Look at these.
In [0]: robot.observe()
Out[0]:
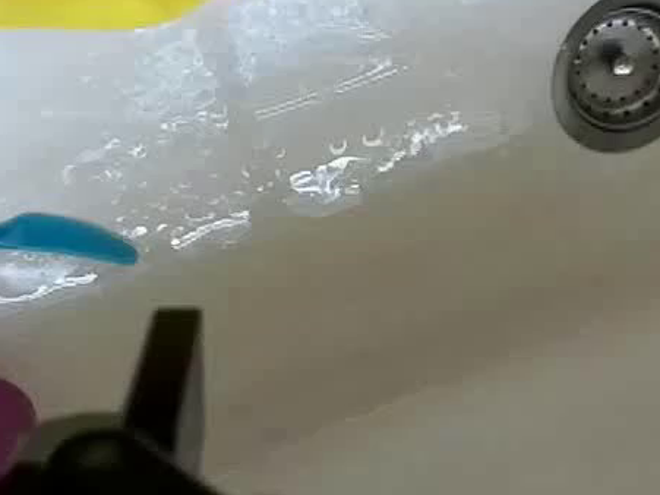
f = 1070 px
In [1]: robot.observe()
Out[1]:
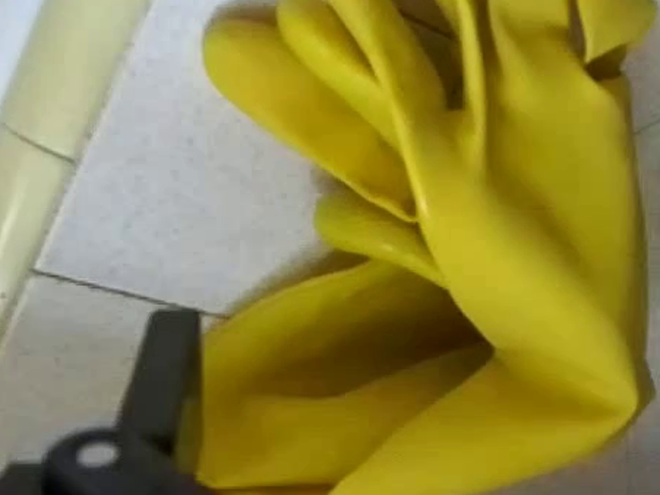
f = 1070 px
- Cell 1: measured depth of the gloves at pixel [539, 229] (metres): 0.292
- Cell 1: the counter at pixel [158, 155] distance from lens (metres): 0.306
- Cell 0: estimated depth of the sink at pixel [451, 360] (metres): 0.753
